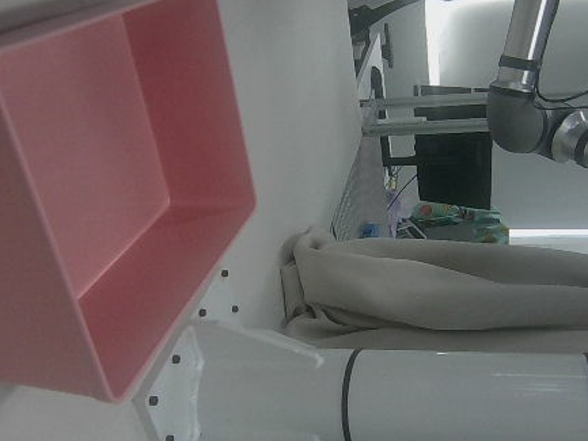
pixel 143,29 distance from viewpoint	637 millimeters
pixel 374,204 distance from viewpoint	2055 millimeters
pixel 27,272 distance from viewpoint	393 millimeters
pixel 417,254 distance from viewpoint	1116 millimeters
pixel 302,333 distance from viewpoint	1082 millimeters
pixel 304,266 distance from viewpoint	1081 millimeters
